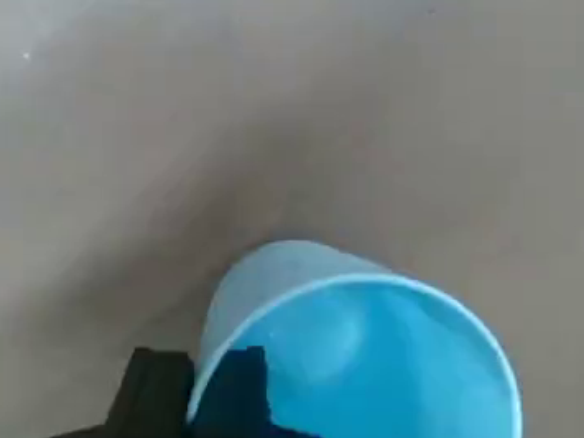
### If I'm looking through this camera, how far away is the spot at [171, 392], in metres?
0.129 m

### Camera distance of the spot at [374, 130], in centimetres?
21.9 cm

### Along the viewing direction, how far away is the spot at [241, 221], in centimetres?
21.7 cm

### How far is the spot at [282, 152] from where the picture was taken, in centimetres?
21.4 cm

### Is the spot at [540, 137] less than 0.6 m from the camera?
yes

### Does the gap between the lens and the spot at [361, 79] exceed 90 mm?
yes

